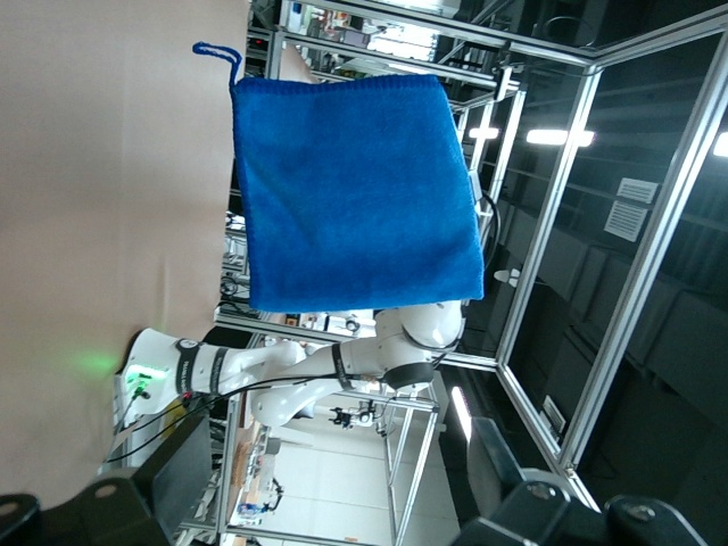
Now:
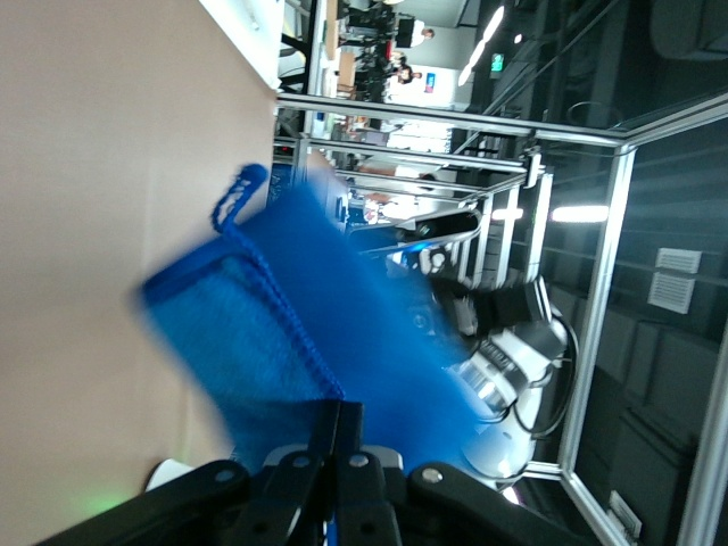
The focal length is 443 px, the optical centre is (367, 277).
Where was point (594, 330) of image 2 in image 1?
[540, 245]
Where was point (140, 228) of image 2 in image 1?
[119, 106]
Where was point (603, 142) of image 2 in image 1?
[572, 61]
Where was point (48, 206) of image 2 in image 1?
[35, 72]
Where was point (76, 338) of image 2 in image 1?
[67, 204]
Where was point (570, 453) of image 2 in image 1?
[506, 349]
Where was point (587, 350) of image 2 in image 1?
[532, 263]
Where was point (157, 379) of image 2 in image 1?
[137, 255]
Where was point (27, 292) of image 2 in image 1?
[23, 154]
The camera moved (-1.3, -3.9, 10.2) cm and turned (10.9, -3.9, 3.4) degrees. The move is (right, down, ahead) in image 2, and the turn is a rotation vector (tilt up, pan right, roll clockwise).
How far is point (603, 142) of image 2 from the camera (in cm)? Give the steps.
Match in image 1: (572, 61)
Lens distortion: small
Without the rotation = (572, 61) rotated by (-10.9, 3.9, -3.4) degrees = (583, 141)
Shift in x = 583 - 603 = -20 px
Pixels from centre = 583 - 367 = 216 px
Depth = (focal length * move right - pixels from centre * move ahead) / shift = (443 * (-1.3) - 216 * 10.2) / (-20) = (-575.9 - 2203.2) / (-20) = -2779.1 / (-20) = 139.0 cm
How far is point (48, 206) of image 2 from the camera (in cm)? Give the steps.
Match in image 1: (35, 72)
Lens distortion: small
Without the rotation = (35, 72) rotated by (-10.9, 3.9, -3.4) degrees = (90, 190)
Shift in x = 90 - 48 = 42 px
Pixels from centre = 90 - 367 = -277 px
Depth = (focal length * move right - pixels from centre * move ahead) / shift = (443 * (-1.3) - (-277) * 10.2) / 42 = (-575.9 - (-2825.4)) / 42 = 2249.5 / 42 = 53.6 cm
